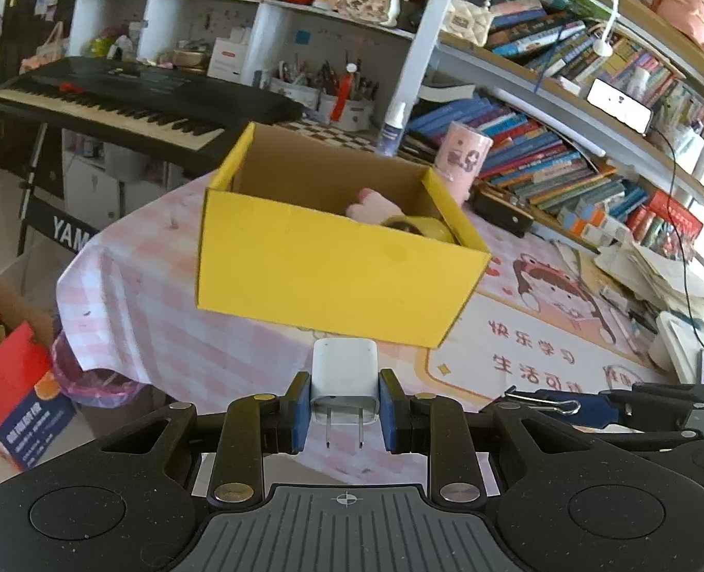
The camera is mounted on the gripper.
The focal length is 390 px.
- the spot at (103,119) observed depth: 62.3cm
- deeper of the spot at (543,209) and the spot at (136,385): the spot at (543,209)
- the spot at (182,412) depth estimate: 8.8cm
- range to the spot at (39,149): 90.0cm
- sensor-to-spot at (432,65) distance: 92.5cm
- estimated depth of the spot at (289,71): 93.2cm
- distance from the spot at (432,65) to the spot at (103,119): 83.8cm
